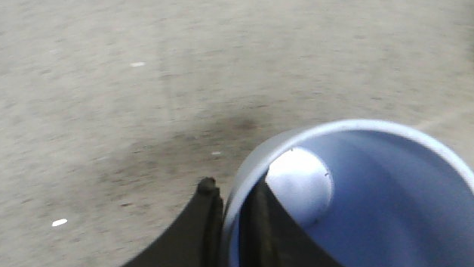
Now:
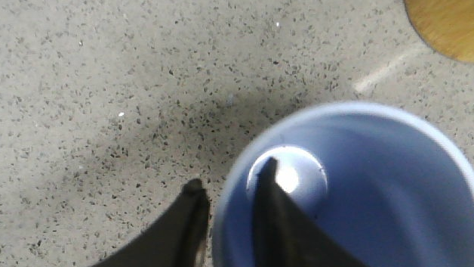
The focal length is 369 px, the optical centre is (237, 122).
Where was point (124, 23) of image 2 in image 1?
[266, 53]
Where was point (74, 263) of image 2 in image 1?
hidden
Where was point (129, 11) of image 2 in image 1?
[270, 44]
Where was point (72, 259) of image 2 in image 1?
hidden
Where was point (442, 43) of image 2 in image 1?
out of view
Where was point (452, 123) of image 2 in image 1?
out of view
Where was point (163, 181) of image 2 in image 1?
hidden
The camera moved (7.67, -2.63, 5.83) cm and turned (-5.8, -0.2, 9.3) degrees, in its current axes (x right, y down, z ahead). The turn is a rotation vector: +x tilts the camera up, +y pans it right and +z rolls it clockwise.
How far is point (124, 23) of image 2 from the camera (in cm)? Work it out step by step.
In image 1: (266, 53)
Lens distortion: small
Without the rotation = (266, 53) rotated by (5.8, 0.2, -9.3) degrees = (253, 10)
Parallax in x = 253 - 124 = 129 px
Pixels from centre = 253 - 237 = 16 px
Depth = (focal length · move right - pixels from centre · move ahead) / parallax = (369 · 7.67 - 16 · 5.83) / 129 = (2830.23 - 93.28) / 129 = 2736.95 / 129 = 21.2 cm
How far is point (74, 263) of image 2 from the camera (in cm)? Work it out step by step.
In image 1: hidden, so can't triangulate
Estimated depth ≈ 20.0 cm
